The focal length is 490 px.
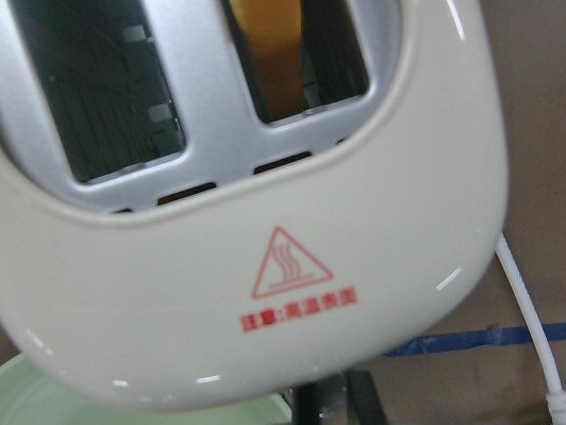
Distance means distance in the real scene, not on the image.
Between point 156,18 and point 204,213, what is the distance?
0.043m

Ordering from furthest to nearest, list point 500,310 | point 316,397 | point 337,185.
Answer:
point 500,310
point 316,397
point 337,185

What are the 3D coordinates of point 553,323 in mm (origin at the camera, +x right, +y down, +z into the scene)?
(149, 61, 265)

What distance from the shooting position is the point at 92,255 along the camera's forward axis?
0.345ft

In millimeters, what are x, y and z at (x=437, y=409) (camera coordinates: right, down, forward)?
(85, 109, 267)

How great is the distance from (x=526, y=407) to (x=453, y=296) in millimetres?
206

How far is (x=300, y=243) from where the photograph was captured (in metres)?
0.105

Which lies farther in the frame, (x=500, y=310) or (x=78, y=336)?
(x=500, y=310)

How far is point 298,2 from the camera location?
107 millimetres

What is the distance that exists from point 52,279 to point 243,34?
0.222ft

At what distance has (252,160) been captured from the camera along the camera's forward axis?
10.8 cm

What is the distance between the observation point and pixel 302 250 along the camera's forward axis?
0.105m

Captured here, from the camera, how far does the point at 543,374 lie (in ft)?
0.872

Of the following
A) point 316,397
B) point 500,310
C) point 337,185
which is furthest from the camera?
point 500,310

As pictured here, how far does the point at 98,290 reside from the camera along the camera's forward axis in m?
0.106

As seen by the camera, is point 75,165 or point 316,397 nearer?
point 75,165

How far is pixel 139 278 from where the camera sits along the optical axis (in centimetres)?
10.5

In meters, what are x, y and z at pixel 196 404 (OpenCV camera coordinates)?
(-0.020, 0.043, 0.111)

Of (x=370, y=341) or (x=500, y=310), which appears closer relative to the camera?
(x=370, y=341)

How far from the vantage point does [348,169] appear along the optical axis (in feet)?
0.343

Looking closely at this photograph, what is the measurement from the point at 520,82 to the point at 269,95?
0.189 metres

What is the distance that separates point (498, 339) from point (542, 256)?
0.168 ft
